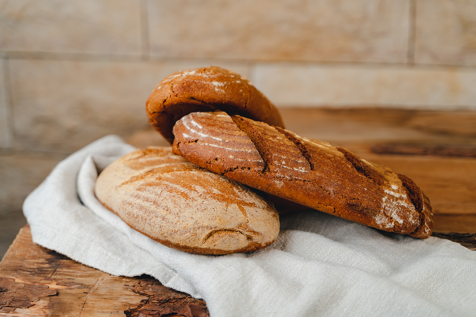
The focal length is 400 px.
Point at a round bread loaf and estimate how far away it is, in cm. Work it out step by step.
Pixel: (186, 205)
Opposite edges: (99, 175), (276, 234)
Size in the image = sqrt((276 - 99)**2 + (234 - 175)**2) = 187 px
Physical size ~ 20.3 cm
Depth = focal length * physical size / size in the image = 400 * 20.3 / 187 = 43.4 cm
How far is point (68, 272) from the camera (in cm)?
44.7
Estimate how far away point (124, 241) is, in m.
0.484
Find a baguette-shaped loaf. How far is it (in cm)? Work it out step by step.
Pixel: (304, 172)
Opposite edges: (174, 126), (431, 217)
Size in the image = sqrt((431 - 174)**2 + (217 - 126)**2) = 273 px
Physical size ~ 29.5 cm
Depth = focal length * physical size / size in the image = 400 * 29.5 / 273 = 43.2 cm
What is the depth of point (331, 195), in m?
0.426
